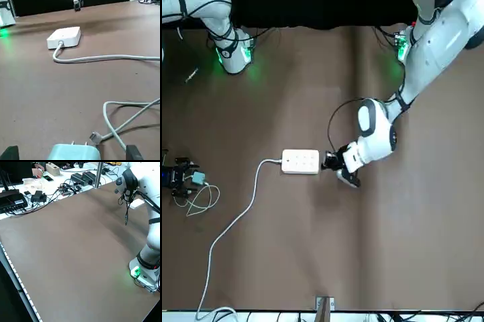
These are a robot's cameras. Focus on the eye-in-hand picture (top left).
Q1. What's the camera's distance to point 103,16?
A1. 101.4 cm

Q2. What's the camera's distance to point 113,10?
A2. 125.3 cm

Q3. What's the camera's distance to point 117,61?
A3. 39.2 cm

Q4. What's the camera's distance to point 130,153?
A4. 12.5 cm

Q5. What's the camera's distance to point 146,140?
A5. 18.4 cm

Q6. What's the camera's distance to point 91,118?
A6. 23.0 cm

